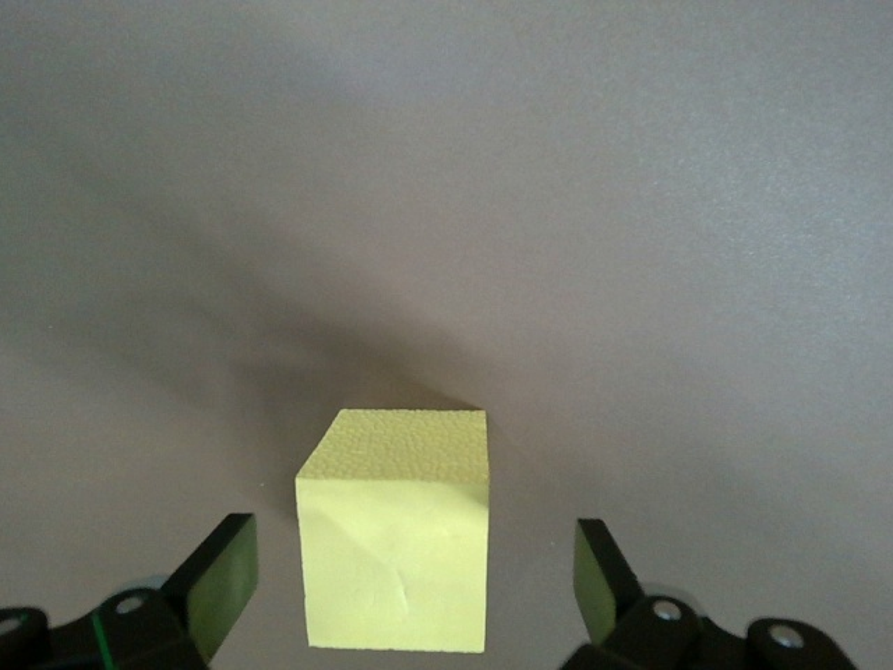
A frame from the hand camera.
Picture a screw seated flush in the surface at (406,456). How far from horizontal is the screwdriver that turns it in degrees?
7 degrees

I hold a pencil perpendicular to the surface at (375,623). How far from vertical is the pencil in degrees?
3 degrees

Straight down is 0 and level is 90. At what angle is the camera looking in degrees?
20 degrees

